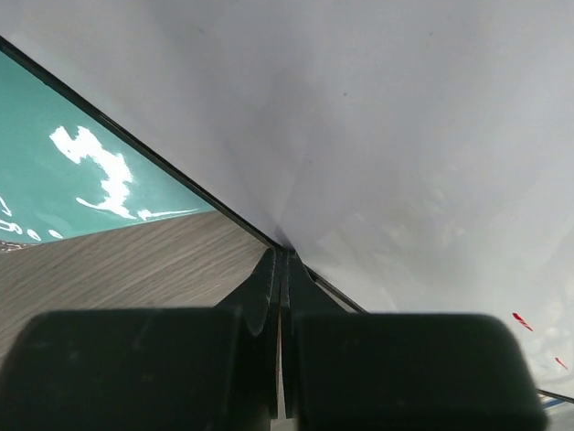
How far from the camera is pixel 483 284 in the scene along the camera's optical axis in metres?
0.203

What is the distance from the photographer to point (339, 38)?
4.89 inches

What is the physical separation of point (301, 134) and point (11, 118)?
4.17 inches

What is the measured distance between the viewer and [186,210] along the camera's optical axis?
0.536 feet

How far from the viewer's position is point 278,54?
125 millimetres

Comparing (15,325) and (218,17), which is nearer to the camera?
(218,17)

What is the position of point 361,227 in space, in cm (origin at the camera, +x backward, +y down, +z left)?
(-17.5, 0.6, -3.6)

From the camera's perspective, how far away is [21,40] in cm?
11.5

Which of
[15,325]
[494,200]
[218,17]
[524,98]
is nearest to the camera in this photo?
[218,17]

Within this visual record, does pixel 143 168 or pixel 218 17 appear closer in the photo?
pixel 218 17

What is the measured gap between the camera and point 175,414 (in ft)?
0.096

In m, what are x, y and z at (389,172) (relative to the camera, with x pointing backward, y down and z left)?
(-0.158, -0.019, -0.046)

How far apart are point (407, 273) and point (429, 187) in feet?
0.175

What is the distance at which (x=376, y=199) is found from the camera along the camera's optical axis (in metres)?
0.167

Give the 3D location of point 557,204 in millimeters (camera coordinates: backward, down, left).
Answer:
(-174, -5, -133)

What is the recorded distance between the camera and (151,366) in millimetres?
32

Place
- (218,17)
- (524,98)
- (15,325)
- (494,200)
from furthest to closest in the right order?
(15,325) > (494,200) > (524,98) > (218,17)

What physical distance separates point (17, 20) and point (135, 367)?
0.131 metres

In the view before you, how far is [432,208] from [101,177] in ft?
0.492

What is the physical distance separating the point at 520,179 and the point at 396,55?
89 millimetres

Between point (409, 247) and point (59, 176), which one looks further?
point (409, 247)

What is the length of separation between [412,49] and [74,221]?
0.514 feet

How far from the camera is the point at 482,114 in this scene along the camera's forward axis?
14.5cm
